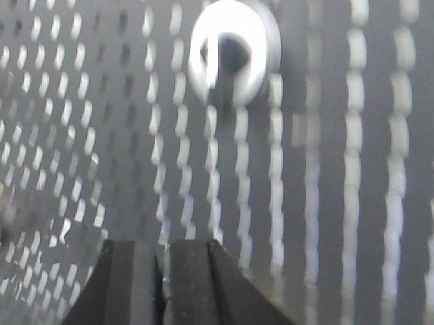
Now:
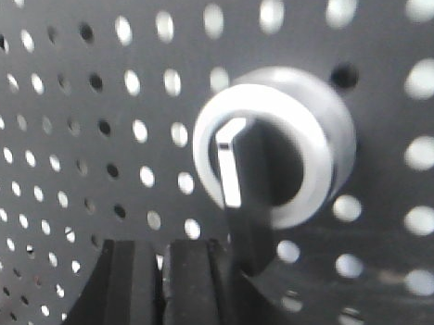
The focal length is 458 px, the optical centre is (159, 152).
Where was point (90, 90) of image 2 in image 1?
[117, 23]
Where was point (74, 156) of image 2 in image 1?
[101, 74]
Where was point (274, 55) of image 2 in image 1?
out of view
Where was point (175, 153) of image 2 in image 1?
[175, 63]
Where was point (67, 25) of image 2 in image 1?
out of view
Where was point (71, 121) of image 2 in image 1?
[101, 48]
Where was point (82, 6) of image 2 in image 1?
out of view
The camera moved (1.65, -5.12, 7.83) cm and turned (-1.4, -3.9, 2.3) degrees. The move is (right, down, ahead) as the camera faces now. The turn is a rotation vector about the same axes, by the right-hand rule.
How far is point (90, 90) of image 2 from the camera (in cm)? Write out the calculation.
In image 1: (117, 23)
Lens distortion: small
Without the rotation = (117, 23) rotated by (1.4, 3.9, -2.3) degrees = (143, 13)
Parallax in y = 13 - 90 = -77 px
Pixels from centre = 13 - 152 = -139 px
Depth = (focal length * move down - pixels from centre * move ahead) / parallax = (458 * (-5.12) - (-139) * 7.83) / (-77) = (-2344.96 - (-1088.37)) / (-77) = -1256.59 / (-77) = 16.3 cm
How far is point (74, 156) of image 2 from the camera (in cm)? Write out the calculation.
In image 1: (101, 74)
Lens distortion: small
Without the rotation = (101, 74) rotated by (1.4, 3.9, -2.3) degrees = (129, 65)
Parallax in y = 65 - 156 = -91 px
Pixels from centre = 65 - 152 = -87 px
Depth = (focal length * move down - pixels from centre * move ahead) / parallax = (458 * (-5.12) - (-87) * 7.83) / (-91) = (-2344.96 - (-681.21)) / (-91) = -1663.75 / (-91) = 18.3 cm
